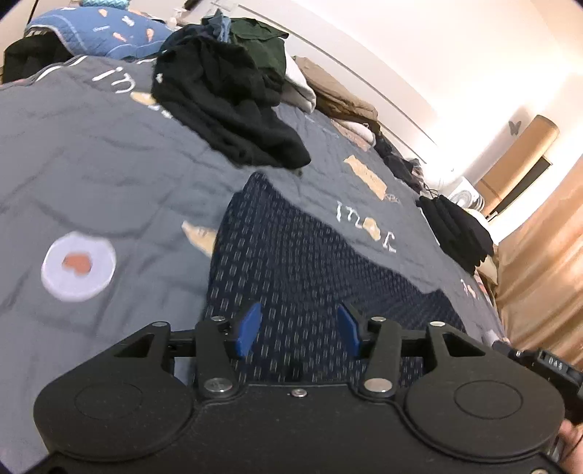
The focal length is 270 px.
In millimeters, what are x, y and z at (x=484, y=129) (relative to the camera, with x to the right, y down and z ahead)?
(1500, -895, 1686)

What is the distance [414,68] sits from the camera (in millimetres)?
1433

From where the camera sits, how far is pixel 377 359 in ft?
0.236

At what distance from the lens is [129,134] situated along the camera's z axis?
313mm

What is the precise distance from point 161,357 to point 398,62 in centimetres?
193.4

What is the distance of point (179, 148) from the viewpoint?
36.1cm

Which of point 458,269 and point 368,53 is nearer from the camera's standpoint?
point 458,269

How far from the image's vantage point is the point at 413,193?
1.216m

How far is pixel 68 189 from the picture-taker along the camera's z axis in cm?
20.0

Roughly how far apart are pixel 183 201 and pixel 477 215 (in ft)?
6.382

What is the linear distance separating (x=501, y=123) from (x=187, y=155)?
7.850ft

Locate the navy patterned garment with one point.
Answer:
(302, 263)

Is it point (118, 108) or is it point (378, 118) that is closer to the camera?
point (118, 108)

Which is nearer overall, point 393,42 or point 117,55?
point 117,55

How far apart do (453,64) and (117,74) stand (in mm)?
1999

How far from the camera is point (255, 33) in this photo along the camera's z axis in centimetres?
75.5

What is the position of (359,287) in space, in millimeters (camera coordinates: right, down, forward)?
(83, 64, 363)

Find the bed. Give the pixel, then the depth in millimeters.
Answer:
(91, 175), 232 millimeters

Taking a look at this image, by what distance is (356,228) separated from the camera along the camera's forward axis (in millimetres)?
546
